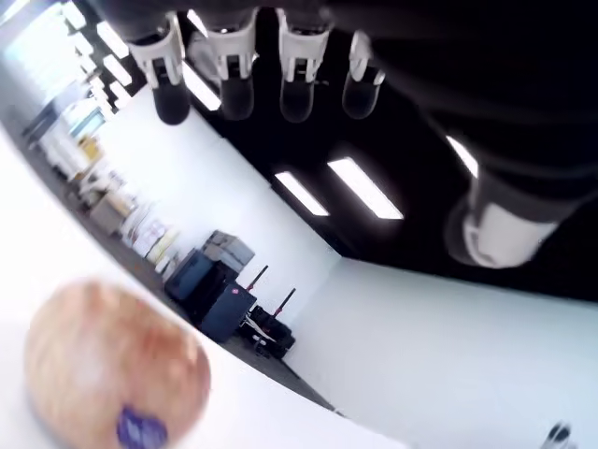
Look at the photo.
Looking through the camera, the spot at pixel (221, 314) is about 14.0 feet away.
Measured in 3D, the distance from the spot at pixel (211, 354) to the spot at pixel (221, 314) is 12.8 feet.
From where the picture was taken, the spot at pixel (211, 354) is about 1.7 feet away.
